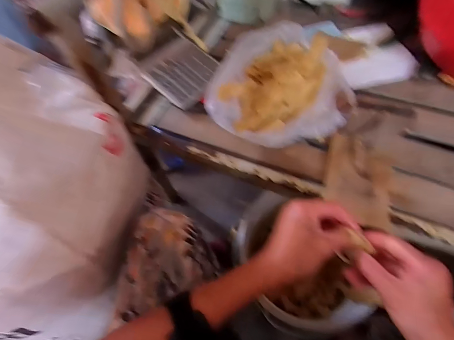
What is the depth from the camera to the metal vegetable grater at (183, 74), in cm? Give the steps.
Edges: (142, 55), (199, 100)
Real size across the view ≈ 14.0 cm
Size in pixels = √((199 − 142)² + (100 − 55)²) = 73 px
Focal length ≈ 260 px
Depth = focal length × real size / size in pixels = 260 × 14.0 / 73 = 49.9 cm
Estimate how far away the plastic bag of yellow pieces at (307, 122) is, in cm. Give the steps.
Edges: (204, 95), (355, 95)
Real size across the view ≈ 26.2 cm
Size in pixels = 355 − 204 = 151 px
Depth = focal length × real size / size in pixels = 260 × 26.2 / 151 = 45.1 cm
